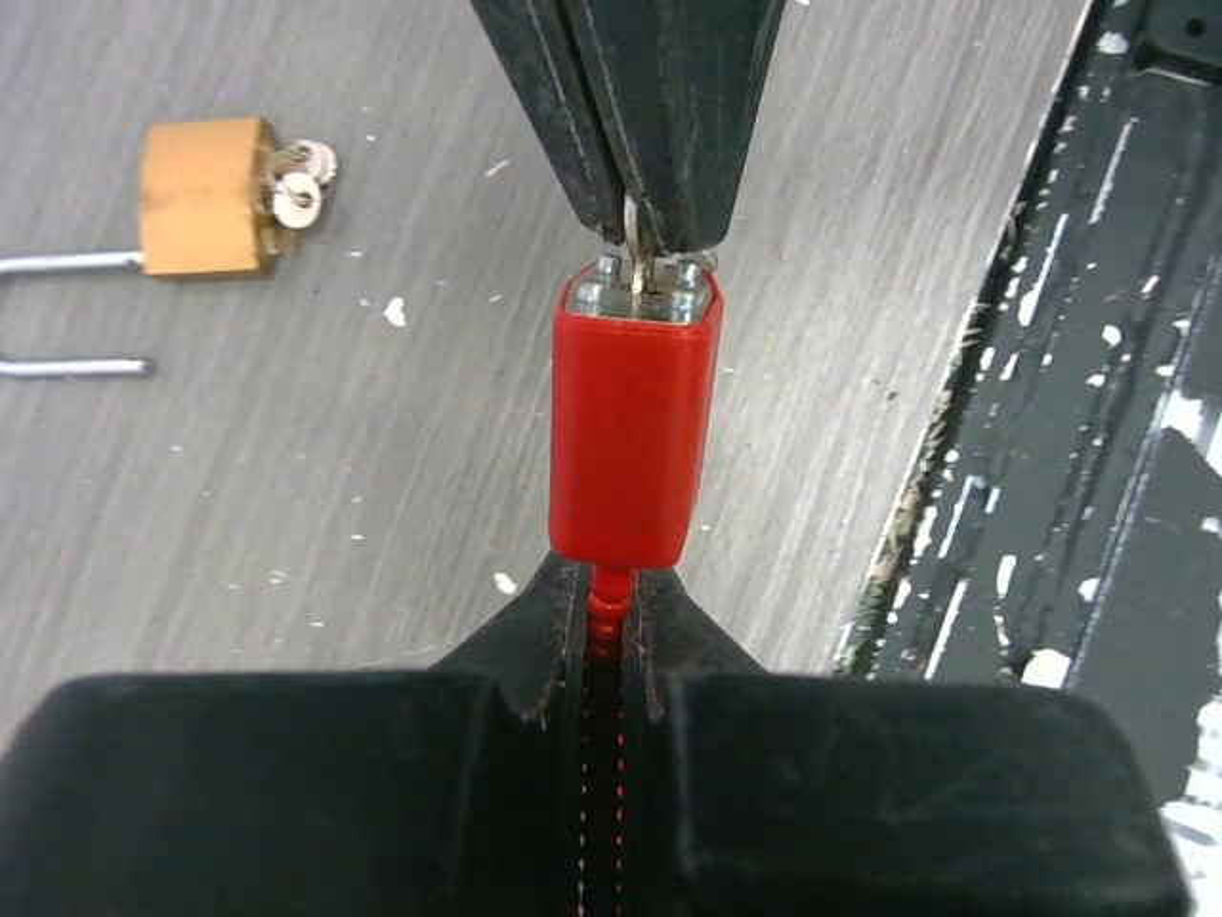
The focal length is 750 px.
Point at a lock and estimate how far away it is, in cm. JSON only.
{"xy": [231, 195], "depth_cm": 26.4}
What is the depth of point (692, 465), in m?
0.088
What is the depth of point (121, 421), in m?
0.281
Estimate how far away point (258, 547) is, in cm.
27.4
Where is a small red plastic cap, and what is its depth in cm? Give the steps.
Location: (631, 381)
Edge pixels: (553, 417), (708, 422)
Span in the image = √((708 − 553)² + (422 − 417)²) = 155 px
Actual span ≈ 1.8 cm
Depth = focal length × actual span ÷ span in the image = 750 × 1.8 ÷ 155 = 8.7 cm
